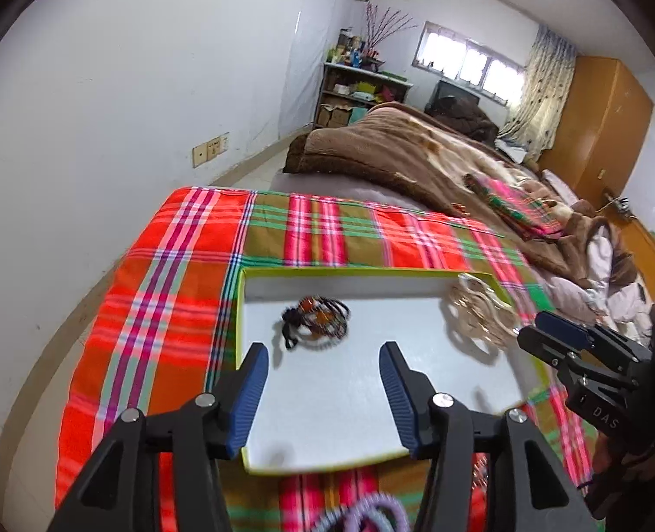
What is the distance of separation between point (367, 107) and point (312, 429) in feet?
7.62

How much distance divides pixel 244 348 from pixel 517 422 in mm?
180

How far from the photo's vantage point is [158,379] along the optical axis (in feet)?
0.50

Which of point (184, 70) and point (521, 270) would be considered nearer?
point (521, 270)

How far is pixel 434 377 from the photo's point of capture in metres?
0.20

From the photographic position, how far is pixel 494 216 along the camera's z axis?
579mm

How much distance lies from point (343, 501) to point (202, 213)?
0.32m

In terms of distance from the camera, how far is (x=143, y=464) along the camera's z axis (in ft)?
0.15

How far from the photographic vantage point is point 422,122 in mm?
1408

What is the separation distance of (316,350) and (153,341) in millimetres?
132

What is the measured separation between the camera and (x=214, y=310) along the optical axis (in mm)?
208

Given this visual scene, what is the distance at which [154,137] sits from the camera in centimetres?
67.7

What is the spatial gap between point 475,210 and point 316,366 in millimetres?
575

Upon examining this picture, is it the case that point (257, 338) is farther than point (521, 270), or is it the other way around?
point (521, 270)

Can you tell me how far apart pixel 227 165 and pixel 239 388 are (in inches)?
52.18

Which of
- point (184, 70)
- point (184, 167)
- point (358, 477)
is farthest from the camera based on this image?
point (184, 167)

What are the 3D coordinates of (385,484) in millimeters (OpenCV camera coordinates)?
(41, 148, 134)

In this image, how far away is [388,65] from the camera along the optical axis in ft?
6.26

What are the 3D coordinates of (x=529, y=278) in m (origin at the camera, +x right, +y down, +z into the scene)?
(0.338, 0.015, 0.353)

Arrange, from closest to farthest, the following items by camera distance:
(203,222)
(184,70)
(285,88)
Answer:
(203,222) < (184,70) < (285,88)

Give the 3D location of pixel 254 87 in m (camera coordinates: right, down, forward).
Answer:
(-0.359, -0.909, 1.097)

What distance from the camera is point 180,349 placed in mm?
176
